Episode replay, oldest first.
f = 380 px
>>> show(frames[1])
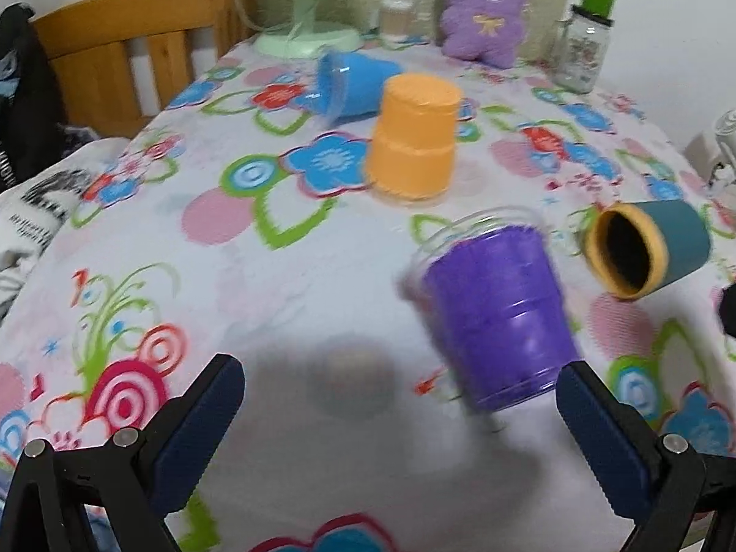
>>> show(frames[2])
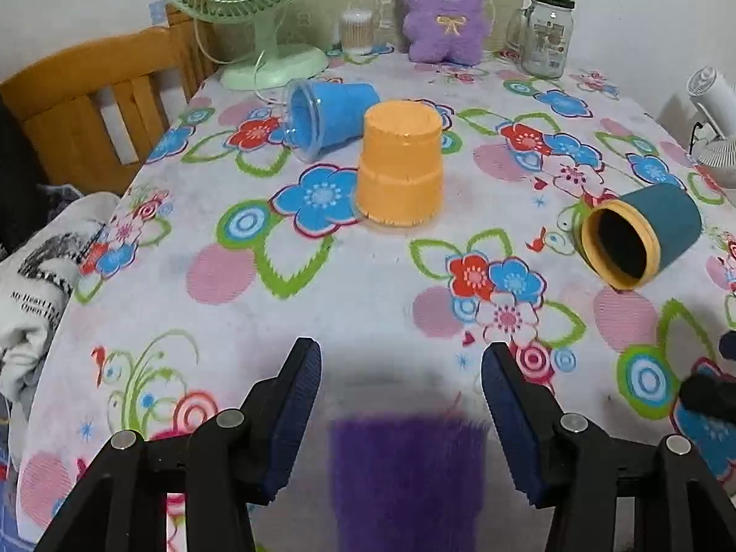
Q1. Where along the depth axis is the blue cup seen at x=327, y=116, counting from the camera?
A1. 310 millimeters

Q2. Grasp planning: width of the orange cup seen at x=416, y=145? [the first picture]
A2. 59 millimeters

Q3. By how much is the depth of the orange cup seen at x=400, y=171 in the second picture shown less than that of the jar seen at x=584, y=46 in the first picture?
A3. 221 millimeters

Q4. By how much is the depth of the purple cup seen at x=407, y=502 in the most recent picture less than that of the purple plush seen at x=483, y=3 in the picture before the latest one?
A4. 319 millimeters

